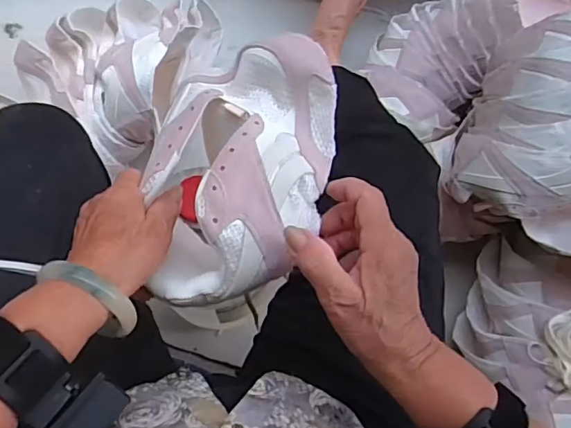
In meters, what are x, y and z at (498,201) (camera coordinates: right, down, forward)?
(0.253, -0.015, 0.612)

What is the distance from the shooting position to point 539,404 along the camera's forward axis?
0.640 metres

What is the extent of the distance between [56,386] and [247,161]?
0.179m

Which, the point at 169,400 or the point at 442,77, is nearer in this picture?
the point at 169,400

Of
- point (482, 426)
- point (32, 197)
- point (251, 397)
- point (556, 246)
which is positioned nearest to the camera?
point (482, 426)

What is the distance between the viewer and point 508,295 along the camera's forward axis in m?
0.708

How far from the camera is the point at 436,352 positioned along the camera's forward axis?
324 mm

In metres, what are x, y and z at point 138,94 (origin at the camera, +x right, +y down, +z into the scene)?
(-0.183, -0.149, 0.642)

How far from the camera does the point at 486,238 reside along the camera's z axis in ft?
2.532

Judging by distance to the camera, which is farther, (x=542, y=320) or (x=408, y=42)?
(x=408, y=42)

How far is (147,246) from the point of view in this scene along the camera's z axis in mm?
339

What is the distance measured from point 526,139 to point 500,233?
19.8cm

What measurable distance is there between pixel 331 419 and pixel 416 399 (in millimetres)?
99

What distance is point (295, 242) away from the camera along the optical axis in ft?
1.045

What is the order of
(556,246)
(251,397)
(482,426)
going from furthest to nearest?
(556,246)
(251,397)
(482,426)

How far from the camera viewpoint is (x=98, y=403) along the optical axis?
30.8 cm

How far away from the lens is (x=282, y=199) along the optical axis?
1.113 ft

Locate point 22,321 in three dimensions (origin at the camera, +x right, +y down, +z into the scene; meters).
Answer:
(-0.144, 0.059, 0.282)

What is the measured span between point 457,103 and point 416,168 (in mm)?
331

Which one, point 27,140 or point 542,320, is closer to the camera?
point 27,140

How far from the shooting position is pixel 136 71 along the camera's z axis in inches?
25.14

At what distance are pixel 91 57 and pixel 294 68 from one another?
1.272 ft

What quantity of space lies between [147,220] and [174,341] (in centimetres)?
45.4
